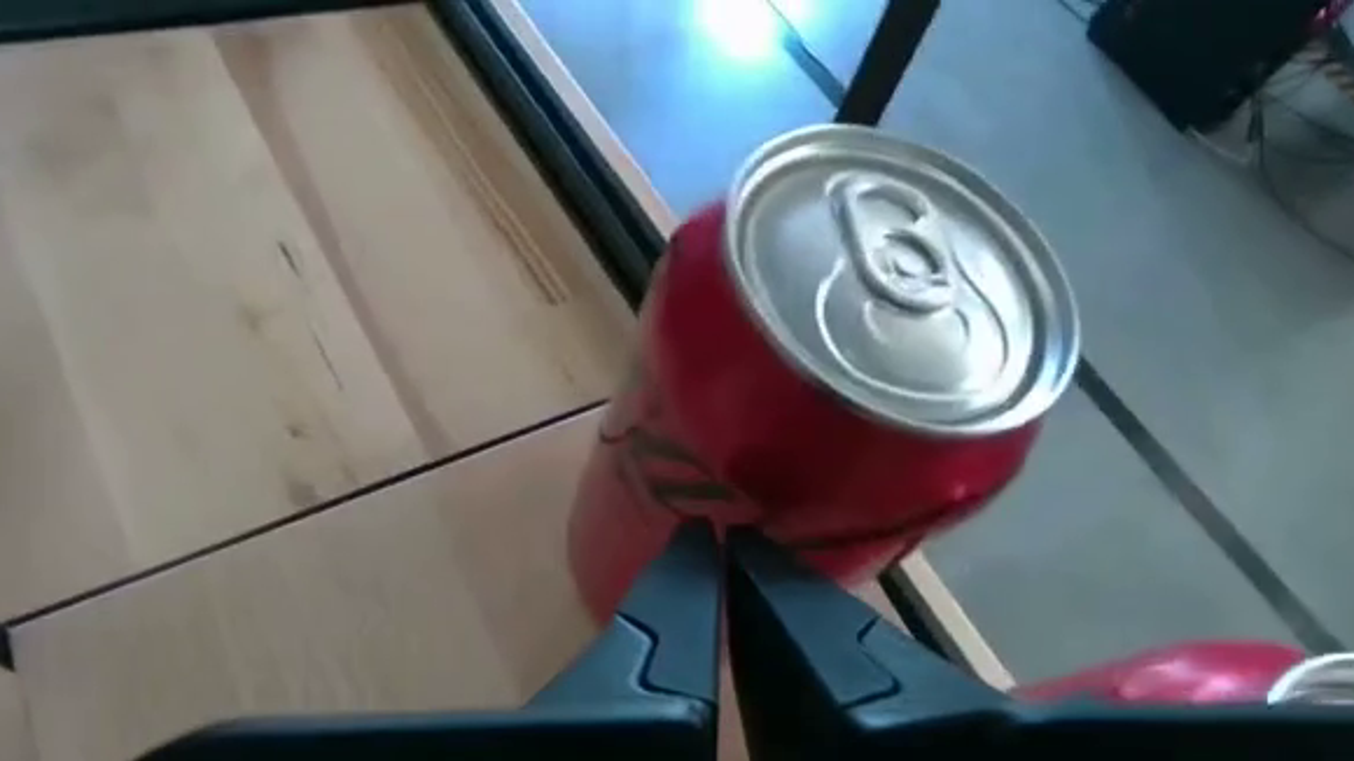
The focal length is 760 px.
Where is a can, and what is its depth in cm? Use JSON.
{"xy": [841, 384], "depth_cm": 9.3}
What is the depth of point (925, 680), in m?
0.06
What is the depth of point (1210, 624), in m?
1.37
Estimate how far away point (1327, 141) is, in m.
2.33
